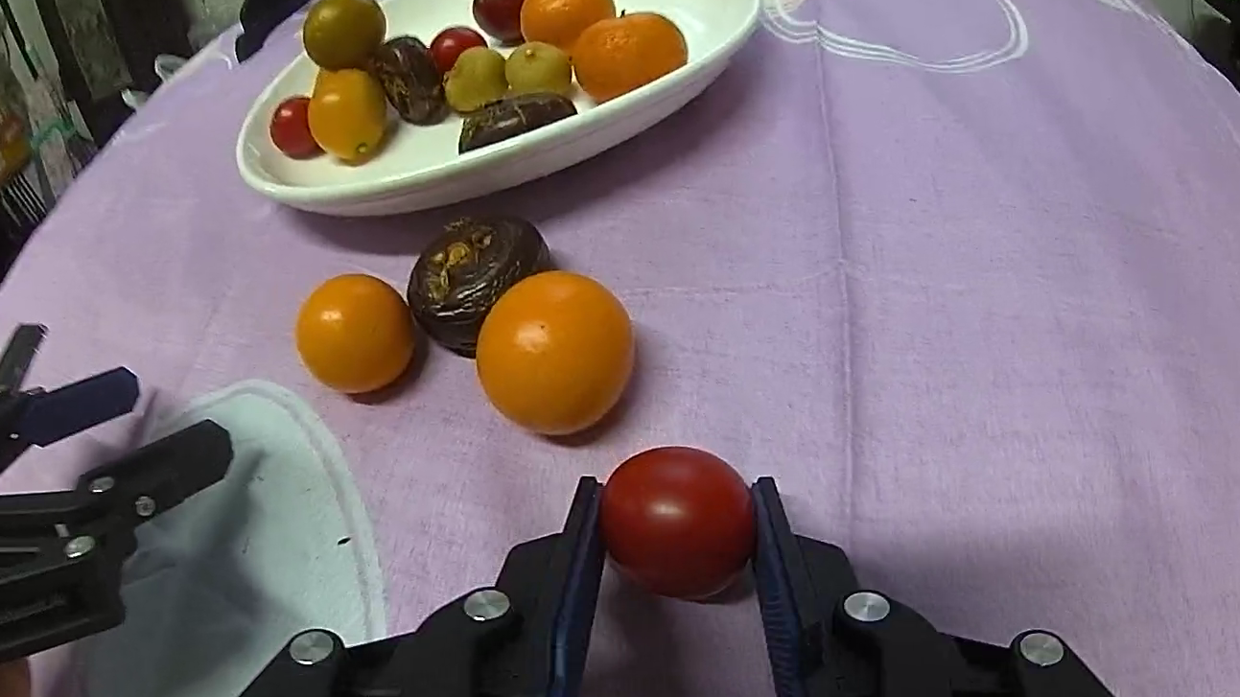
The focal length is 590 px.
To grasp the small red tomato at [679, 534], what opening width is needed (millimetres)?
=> 29 millimetres
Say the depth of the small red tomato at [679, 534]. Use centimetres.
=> 10.1 centimetres
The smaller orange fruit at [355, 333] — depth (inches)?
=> 5.6 inches
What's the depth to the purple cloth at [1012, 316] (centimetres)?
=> 14.5 centimetres
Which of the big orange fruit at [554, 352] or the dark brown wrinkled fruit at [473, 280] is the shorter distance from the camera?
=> the big orange fruit
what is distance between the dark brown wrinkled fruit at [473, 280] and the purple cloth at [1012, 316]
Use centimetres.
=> 14.8 centimetres
